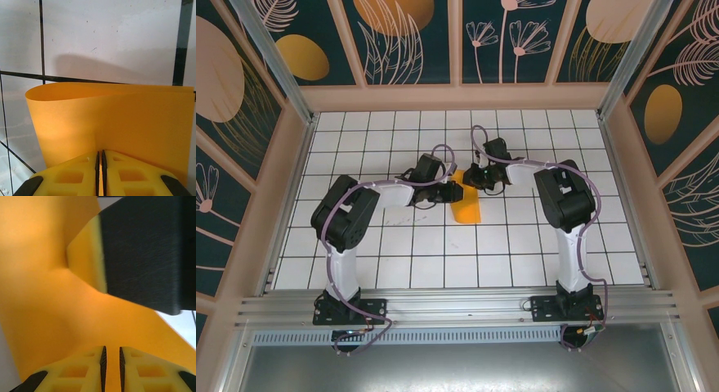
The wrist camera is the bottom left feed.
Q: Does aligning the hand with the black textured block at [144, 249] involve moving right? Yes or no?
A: yes
